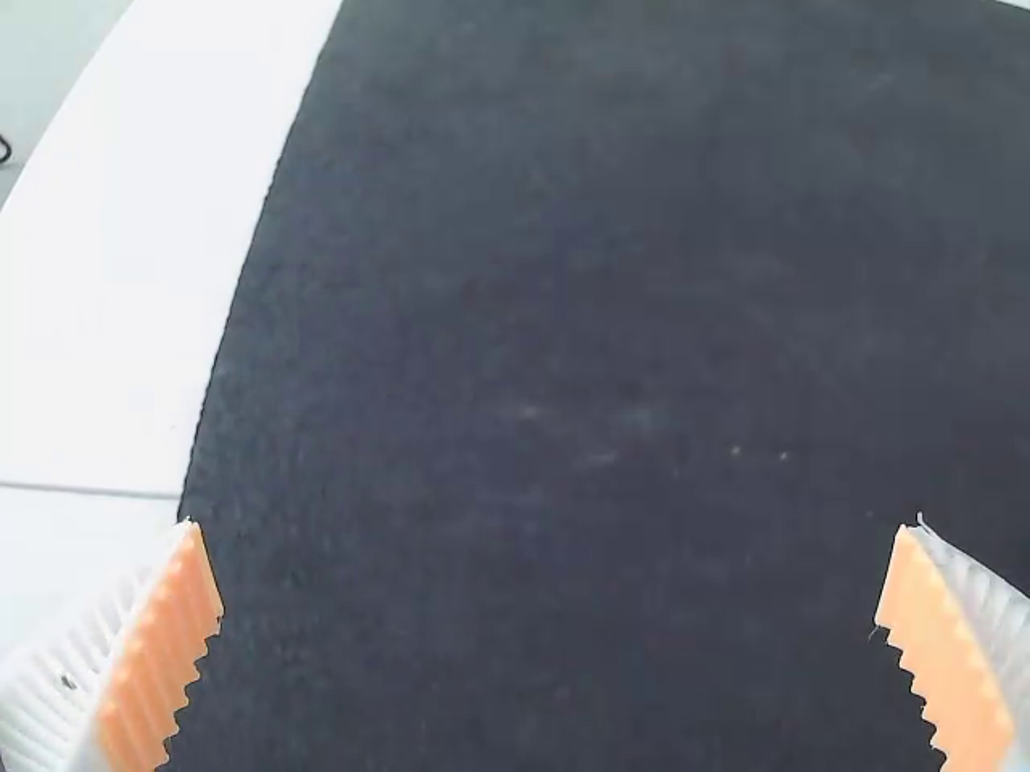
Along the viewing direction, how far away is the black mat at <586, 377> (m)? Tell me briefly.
The black mat at <586, 377> appears at a camera distance of 0.478 m.
